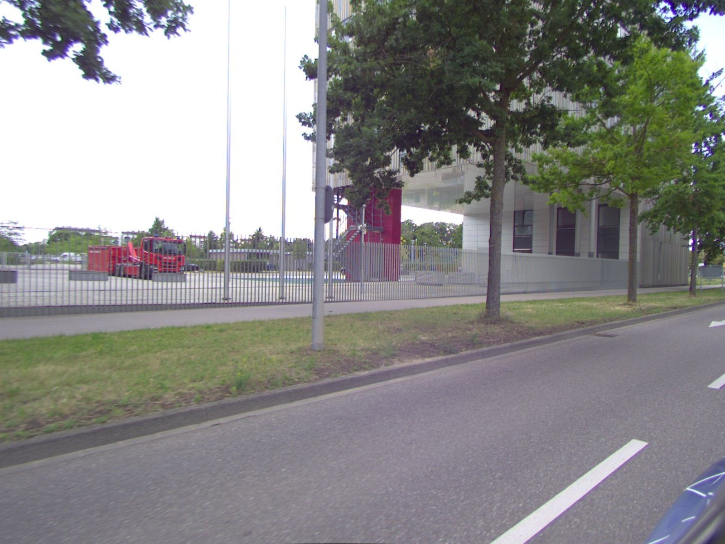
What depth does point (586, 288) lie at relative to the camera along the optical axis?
31.3 meters

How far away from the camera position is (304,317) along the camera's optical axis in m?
11.3

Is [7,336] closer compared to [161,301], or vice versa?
[7,336]

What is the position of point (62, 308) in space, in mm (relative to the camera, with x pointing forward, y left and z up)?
(10460, 7198, -843)

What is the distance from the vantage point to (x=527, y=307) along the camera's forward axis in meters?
15.8

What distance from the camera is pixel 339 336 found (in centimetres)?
871

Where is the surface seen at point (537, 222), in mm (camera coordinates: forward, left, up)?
(46030, -17454, 4812)

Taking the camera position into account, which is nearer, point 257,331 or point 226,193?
point 257,331

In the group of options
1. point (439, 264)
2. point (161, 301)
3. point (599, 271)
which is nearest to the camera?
point (161, 301)

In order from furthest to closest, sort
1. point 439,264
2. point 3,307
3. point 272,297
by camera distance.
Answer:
point 439,264 > point 272,297 > point 3,307

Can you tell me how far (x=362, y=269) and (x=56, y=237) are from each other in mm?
9943

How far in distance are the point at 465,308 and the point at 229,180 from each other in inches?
341

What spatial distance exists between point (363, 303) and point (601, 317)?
7330 millimetres

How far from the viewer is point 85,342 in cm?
742

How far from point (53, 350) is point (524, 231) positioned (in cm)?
4601

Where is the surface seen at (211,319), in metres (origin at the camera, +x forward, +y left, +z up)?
(10.67, 3.63, -1.11)

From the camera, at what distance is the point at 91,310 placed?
10.9 m

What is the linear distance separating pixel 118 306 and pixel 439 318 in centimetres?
824

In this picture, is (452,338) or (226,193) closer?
(452,338)

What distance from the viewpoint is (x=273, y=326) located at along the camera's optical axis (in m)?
9.87

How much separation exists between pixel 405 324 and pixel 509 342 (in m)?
2.72

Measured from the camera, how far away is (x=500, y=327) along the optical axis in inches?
396

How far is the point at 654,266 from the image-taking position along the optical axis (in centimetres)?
4152
